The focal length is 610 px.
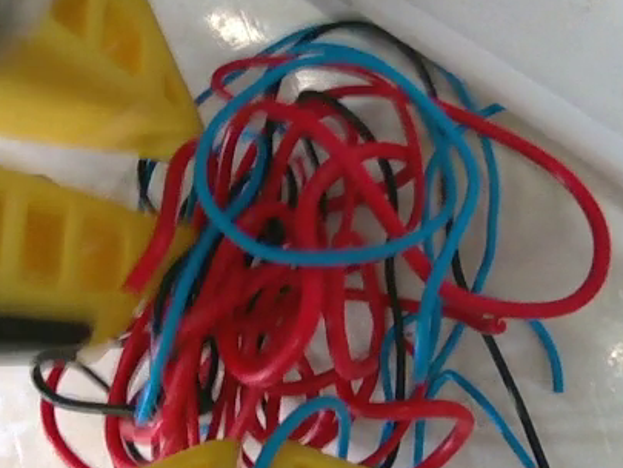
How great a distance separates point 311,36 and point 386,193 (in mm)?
41

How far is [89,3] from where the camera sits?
0.095 meters

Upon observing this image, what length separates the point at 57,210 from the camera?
87 millimetres

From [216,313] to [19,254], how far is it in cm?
3.4

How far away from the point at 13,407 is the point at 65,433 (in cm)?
1.8

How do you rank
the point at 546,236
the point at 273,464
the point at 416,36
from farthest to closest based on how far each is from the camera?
the point at 546,236
the point at 416,36
the point at 273,464

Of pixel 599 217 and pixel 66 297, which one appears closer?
pixel 66 297

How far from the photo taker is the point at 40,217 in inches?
3.31

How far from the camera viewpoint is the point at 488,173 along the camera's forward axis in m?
0.126

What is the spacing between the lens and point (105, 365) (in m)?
0.153

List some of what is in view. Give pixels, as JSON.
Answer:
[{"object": "cables", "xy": [357, 248]}]

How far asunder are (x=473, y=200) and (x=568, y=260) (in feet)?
0.076

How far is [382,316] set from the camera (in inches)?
4.86

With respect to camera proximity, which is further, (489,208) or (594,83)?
(489,208)

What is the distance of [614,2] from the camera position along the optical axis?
82 mm

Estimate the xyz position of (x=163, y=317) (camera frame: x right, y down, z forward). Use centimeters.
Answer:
(-2.6, 1.5, 10.5)

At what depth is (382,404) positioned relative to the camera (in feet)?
0.380

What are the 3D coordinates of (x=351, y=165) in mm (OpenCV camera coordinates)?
(6, -11, 100)
